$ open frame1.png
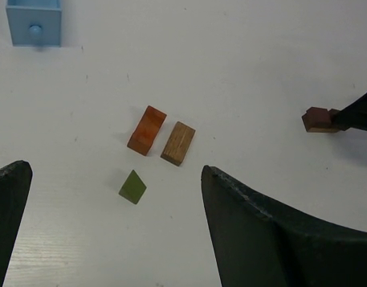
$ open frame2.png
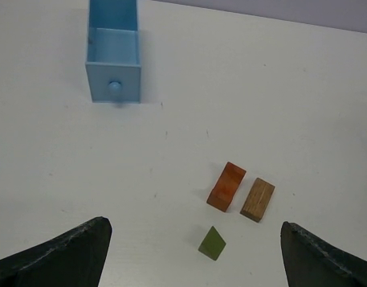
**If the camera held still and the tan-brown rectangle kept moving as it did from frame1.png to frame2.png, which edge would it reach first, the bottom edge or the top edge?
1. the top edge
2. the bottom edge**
2. the bottom edge

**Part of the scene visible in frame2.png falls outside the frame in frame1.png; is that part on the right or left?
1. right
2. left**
2. left

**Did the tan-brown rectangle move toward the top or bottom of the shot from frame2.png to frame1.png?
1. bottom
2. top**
2. top

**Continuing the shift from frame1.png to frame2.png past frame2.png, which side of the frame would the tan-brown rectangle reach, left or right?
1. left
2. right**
2. right

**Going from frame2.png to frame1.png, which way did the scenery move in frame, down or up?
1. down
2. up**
2. up

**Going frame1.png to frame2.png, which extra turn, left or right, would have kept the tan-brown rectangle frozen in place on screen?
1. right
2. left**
1. right

